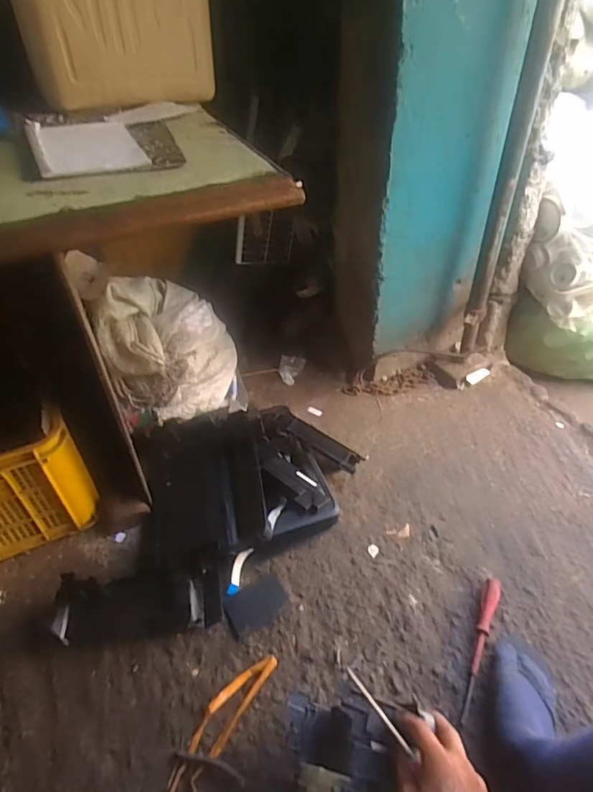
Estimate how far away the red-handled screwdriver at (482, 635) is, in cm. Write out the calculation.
Opposite edges: (494, 577), (464, 726)
Actual size across the line of sight ~ 28.8 cm
Size in pixels = sqrt((494 - 464)**2 + (726 - 577)**2) = 152 px
Focal length ~ 490 px
Distance from the camera = focal length * actual size / size in pixels = 490 * 28.8 / 152 = 92.8 cm
